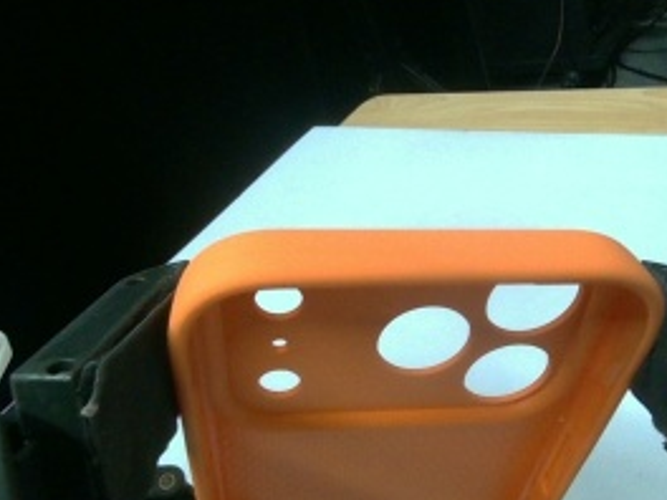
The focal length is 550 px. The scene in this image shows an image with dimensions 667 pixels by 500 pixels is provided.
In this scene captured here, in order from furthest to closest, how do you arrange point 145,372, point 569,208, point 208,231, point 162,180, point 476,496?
point 162,180 → point 208,231 → point 569,208 → point 476,496 → point 145,372

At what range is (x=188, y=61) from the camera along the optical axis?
3.782 ft

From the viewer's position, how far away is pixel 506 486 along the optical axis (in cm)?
11.1

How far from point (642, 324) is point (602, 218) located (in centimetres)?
28.4

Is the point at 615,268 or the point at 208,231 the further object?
the point at 208,231

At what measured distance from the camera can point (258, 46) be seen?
129.9 centimetres

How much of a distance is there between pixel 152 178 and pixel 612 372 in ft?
3.638

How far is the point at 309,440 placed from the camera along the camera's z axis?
3.77 inches

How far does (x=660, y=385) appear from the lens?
0.082 m

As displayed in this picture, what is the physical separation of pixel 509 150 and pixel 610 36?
57.29 inches

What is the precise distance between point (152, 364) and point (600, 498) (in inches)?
8.45

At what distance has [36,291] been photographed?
95.0 centimetres

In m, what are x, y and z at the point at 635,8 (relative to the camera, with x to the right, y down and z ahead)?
(0.934, -0.746, 1.672)

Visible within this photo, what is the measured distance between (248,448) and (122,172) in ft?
3.433

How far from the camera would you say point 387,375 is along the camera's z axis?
0.297 ft

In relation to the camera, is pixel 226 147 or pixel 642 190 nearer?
pixel 642 190

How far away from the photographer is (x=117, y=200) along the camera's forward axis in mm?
1052

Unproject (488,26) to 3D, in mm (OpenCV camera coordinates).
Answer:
(448, -642, 1574)

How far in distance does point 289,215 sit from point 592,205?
0.253 metres

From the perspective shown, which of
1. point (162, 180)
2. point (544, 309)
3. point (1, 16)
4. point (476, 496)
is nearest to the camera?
point (476, 496)

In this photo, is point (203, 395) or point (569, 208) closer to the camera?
point (203, 395)

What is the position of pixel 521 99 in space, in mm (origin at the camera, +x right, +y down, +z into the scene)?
(180, -143, 519)

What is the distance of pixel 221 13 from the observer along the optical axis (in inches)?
47.49
